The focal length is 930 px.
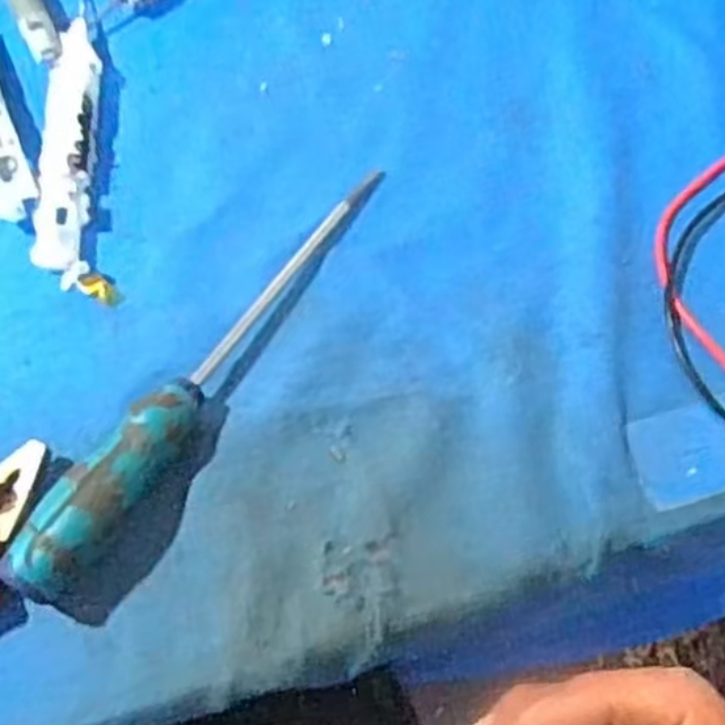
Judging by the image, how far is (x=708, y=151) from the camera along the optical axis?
0.456m

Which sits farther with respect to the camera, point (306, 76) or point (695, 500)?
point (306, 76)

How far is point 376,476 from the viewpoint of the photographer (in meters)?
0.398

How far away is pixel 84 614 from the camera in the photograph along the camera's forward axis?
14.94 inches

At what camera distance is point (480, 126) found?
474 millimetres

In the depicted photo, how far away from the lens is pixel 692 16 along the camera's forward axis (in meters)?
0.497

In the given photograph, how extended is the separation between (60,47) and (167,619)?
0.971 feet

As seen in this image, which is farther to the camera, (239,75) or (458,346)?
(239,75)

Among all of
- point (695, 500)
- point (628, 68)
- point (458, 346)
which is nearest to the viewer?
point (695, 500)

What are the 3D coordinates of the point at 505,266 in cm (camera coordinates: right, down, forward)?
(6.7, -4.5, 44.0)

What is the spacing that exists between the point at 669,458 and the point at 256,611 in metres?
0.186

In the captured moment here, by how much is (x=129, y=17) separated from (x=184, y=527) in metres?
0.283

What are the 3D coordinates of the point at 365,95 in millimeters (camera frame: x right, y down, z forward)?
(2, -136, 490)

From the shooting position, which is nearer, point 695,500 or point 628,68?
point 695,500

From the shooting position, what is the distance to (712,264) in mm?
429

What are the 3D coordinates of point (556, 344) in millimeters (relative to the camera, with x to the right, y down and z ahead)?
(88, -8, 418)

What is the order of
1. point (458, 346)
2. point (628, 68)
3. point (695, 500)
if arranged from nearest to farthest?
1. point (695, 500)
2. point (458, 346)
3. point (628, 68)

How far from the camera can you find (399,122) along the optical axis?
48.1 cm

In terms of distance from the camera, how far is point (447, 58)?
19.66 inches

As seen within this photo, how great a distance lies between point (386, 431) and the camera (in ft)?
1.336

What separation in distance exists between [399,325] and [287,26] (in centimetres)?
18.9

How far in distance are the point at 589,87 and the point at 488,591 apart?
0.864ft

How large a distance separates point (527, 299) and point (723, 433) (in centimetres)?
10.5
